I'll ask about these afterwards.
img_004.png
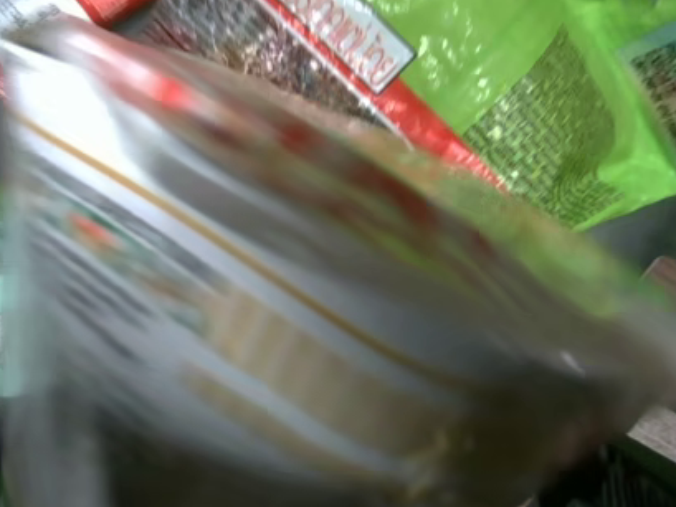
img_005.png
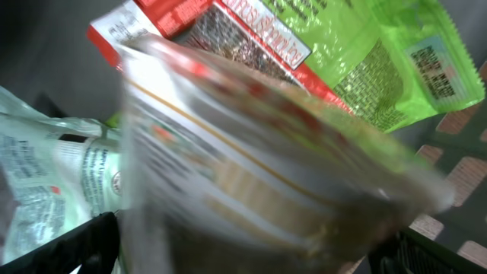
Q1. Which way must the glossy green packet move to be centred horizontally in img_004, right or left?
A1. left

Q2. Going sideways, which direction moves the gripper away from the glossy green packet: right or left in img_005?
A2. left

